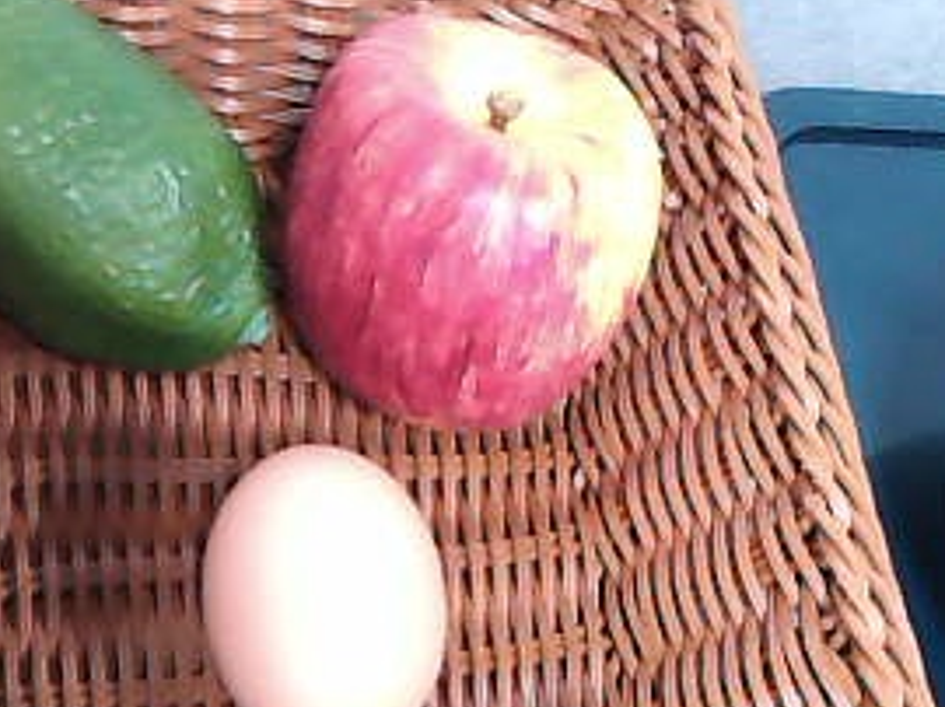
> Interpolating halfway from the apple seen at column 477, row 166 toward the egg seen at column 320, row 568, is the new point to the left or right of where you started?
left
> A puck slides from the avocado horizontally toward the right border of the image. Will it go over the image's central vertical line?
yes
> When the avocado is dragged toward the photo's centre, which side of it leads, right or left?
right
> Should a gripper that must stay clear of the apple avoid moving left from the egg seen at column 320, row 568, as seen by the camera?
no
